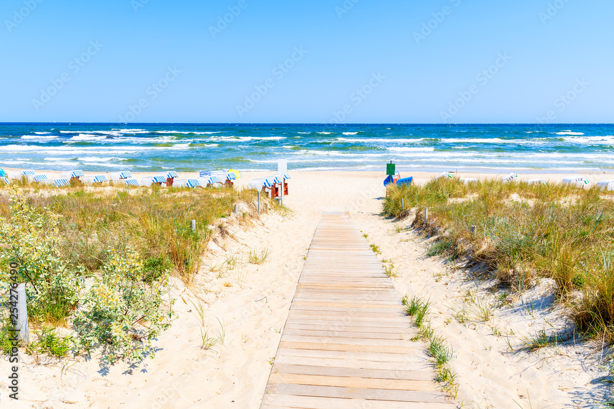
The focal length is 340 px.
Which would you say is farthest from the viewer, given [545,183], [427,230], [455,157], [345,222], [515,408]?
[455,157]

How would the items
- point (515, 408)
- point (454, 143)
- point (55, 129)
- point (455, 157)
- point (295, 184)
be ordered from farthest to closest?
point (55, 129), point (454, 143), point (455, 157), point (295, 184), point (515, 408)

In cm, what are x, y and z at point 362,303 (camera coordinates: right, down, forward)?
(73, 130, 447)

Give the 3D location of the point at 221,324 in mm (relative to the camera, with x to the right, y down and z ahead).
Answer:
(-1028, 1447, 4125)

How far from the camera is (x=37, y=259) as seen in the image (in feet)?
11.3

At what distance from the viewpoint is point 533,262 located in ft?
14.4

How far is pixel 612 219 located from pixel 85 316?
7.32 m

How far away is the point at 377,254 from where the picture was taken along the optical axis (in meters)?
6.71

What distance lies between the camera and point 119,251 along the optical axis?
14.3 feet

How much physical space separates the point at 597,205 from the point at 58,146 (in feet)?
156

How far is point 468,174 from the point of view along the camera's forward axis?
21422 millimetres

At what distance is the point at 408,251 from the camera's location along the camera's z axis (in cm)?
682

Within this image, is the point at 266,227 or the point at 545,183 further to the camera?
the point at 545,183

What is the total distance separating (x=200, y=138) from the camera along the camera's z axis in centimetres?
4884

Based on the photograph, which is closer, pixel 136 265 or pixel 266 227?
pixel 136 265

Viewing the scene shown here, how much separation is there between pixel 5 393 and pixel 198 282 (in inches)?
99.5

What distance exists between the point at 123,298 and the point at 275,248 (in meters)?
3.85

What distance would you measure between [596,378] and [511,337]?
0.83 m

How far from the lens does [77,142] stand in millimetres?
43375

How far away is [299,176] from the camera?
21.2 metres

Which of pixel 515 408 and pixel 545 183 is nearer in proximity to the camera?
pixel 515 408

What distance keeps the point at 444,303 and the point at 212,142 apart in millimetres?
42709

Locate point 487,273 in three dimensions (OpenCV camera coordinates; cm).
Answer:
(261, 99, 492)
